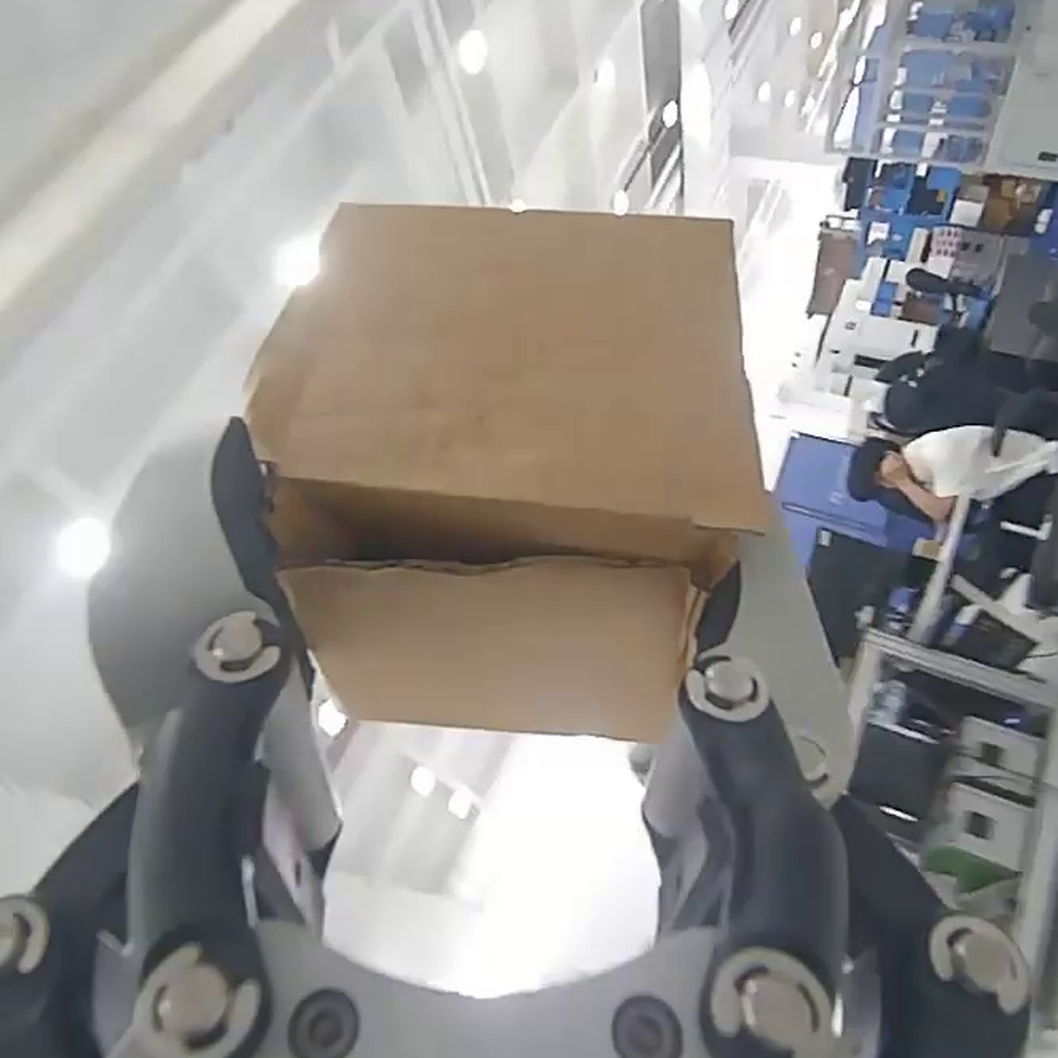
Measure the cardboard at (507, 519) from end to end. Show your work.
True span: about 10.2 cm
Edges: (497, 729), (522, 213)
Span in pixels = sqrt((522 - 497)^2 + (729 - 213)^2) = 517 px
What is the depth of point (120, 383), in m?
5.983
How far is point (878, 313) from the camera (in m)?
4.849
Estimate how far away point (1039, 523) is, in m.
2.946
